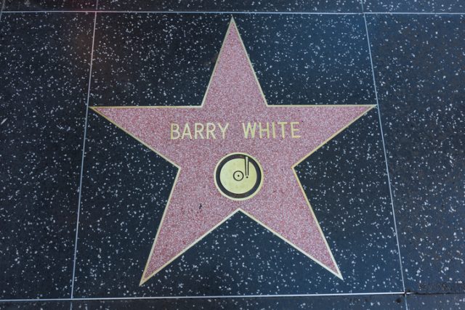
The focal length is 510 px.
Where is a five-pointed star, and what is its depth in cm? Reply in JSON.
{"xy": [206, 152], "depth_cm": 153.9}
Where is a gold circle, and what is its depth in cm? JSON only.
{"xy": [238, 176], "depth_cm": 152.4}
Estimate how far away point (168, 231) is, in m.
1.480
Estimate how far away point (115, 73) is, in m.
1.604
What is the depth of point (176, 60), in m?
1.622
